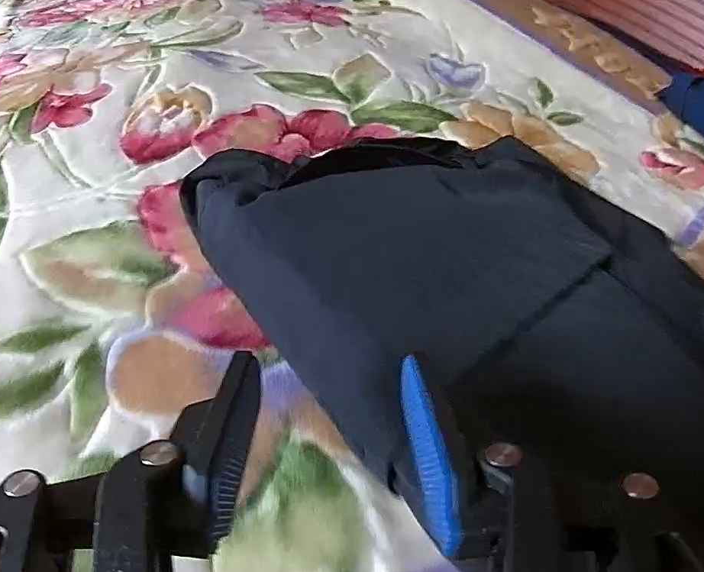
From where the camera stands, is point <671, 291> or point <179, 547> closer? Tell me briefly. Closer: point <179, 547>
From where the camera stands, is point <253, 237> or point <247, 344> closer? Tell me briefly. Closer: point <253, 237>
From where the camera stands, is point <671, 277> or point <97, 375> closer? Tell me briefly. Closer: point <671, 277>
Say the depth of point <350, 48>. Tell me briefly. Somewhere near 528 mm.
